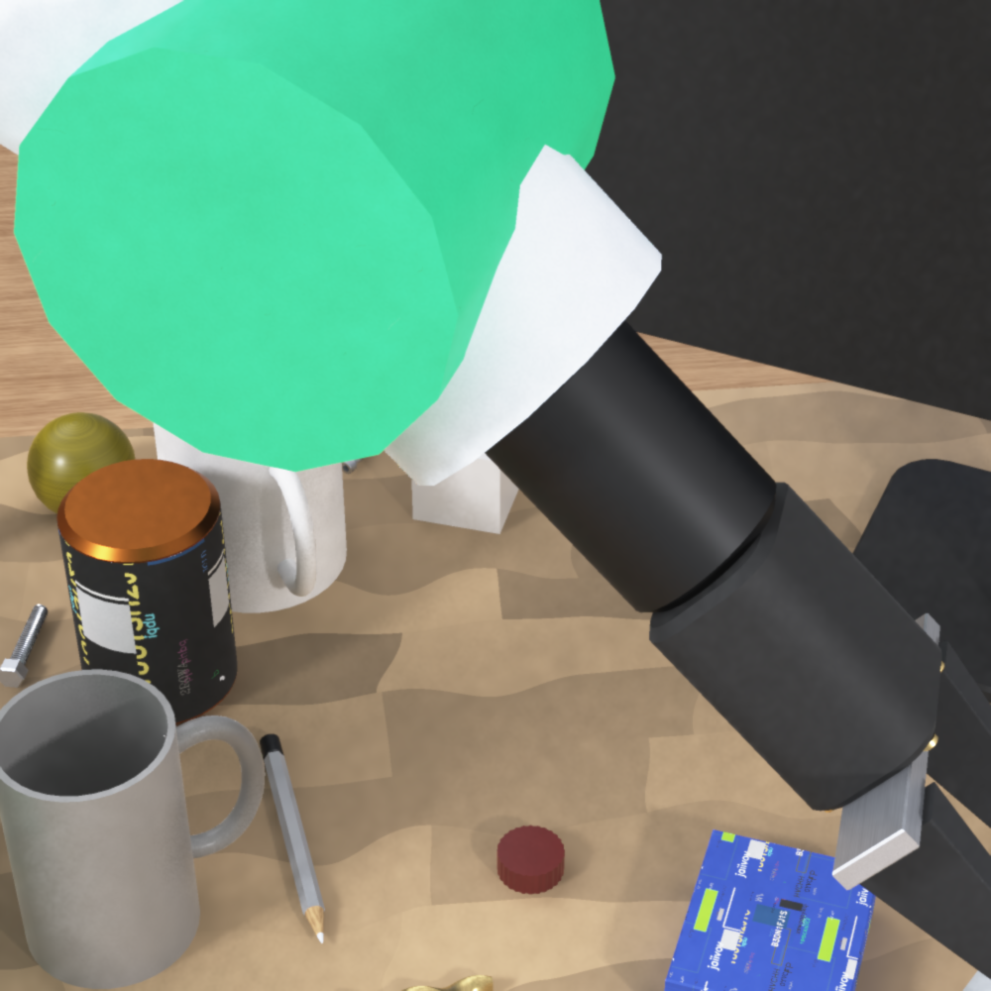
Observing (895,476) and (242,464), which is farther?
(895,476)

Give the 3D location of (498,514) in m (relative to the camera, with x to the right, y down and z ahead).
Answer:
(0.002, 0.010, 1.107)

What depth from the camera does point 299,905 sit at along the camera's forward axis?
0.916 m

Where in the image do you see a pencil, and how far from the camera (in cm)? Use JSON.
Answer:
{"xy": [293, 832], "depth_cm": 93.7}

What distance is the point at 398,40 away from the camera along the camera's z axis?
1.420ft

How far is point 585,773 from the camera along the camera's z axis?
97.8cm

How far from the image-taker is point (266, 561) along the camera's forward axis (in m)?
1.046

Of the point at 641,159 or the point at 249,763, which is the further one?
the point at 641,159

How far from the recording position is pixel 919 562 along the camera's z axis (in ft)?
3.546

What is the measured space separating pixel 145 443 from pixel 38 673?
189mm

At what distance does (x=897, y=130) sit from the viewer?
0.949 m

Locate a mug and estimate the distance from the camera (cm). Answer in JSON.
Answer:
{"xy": [117, 841], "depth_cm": 83.0}

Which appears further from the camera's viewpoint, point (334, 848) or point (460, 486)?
point (460, 486)

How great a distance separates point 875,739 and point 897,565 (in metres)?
0.603

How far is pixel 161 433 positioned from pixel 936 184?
38.5 centimetres

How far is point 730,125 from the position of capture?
984mm

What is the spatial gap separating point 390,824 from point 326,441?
1.697 feet

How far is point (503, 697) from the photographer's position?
1018 mm

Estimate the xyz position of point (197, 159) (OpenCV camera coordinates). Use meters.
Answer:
(-0.060, -0.068, 0.427)
